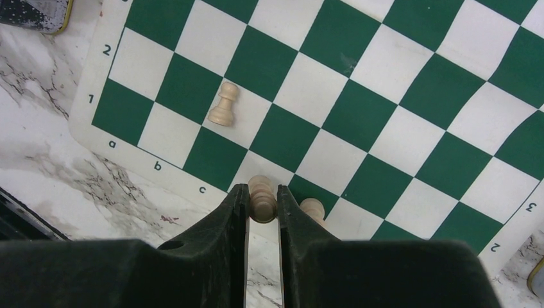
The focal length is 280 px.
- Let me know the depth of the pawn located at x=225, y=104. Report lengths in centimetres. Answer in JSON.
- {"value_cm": 18.9}
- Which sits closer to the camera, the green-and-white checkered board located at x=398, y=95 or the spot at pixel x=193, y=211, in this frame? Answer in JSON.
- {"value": "green-and-white checkered board located at x=398, y=95"}
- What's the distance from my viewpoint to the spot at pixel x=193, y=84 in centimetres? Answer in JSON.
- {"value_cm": 19.0}
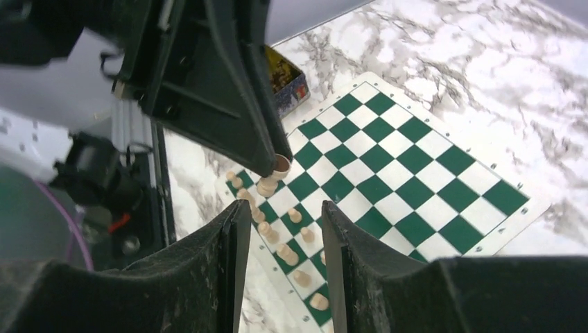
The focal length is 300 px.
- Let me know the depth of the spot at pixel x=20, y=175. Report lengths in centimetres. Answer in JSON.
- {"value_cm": 64.6}
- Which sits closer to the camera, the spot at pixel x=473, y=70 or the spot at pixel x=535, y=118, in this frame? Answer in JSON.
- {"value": "spot at pixel x=535, y=118"}
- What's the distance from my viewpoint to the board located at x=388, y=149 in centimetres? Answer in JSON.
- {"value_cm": 44.4}
